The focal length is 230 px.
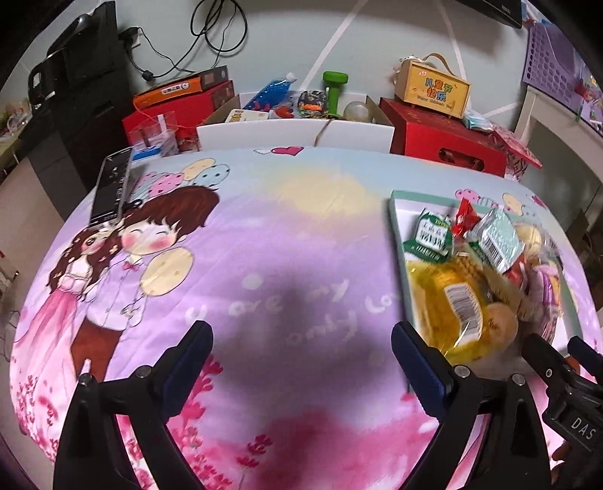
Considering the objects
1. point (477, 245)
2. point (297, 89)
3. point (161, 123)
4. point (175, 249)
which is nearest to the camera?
point (477, 245)

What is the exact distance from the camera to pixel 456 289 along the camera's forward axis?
0.155 metres

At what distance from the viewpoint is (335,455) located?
125 mm

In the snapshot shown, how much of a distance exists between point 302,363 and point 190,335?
0.353 feet

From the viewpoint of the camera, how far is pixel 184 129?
49.8 cm

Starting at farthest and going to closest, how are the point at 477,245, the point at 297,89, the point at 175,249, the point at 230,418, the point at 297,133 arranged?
the point at 297,89
the point at 297,133
the point at 175,249
the point at 477,245
the point at 230,418

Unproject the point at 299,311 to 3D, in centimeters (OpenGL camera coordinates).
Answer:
(-0.1, -4.6, -20.1)

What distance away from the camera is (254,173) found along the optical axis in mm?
331

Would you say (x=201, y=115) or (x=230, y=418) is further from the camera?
(x=201, y=115)

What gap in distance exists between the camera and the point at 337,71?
522 millimetres

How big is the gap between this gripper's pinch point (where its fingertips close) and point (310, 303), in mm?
75

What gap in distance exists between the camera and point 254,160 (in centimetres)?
35.5

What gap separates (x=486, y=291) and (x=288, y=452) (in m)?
0.222

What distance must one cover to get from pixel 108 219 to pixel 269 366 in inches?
13.14

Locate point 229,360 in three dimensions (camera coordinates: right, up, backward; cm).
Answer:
(-5.9, -8.4, -17.3)

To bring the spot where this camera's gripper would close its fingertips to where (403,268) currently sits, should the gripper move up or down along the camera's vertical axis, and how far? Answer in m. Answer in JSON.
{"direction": "up", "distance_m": 0.026}

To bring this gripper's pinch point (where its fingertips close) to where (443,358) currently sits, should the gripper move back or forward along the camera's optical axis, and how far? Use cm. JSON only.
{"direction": "back", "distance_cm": 5.9}

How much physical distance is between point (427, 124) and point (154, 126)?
2.127 ft

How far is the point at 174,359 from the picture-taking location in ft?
0.241

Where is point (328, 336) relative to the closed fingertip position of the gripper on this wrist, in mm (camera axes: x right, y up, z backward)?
(24, -29, -55)

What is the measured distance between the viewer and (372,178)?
32.7 cm

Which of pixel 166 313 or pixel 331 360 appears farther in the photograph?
pixel 166 313

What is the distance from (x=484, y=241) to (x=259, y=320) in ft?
0.765

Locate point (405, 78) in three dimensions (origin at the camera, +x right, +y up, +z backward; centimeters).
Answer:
(28.8, 49.7, -44.4)

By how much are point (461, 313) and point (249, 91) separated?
79.0 centimetres

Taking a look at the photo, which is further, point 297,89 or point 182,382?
point 297,89

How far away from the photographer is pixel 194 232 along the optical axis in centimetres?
25.8
